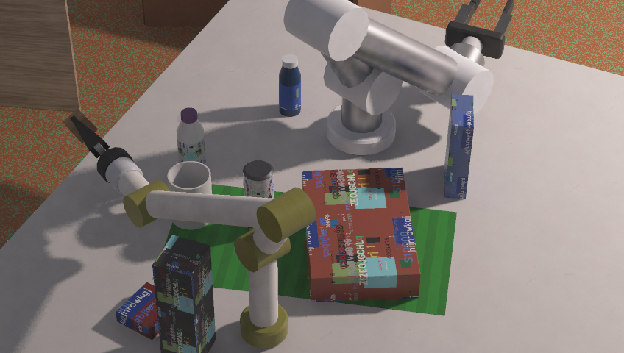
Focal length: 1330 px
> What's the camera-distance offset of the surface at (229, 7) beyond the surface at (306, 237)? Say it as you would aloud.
fifty-eight centimetres
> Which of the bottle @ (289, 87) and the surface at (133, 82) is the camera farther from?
the surface at (133, 82)
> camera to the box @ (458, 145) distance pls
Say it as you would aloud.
two hundred thirty-four centimetres
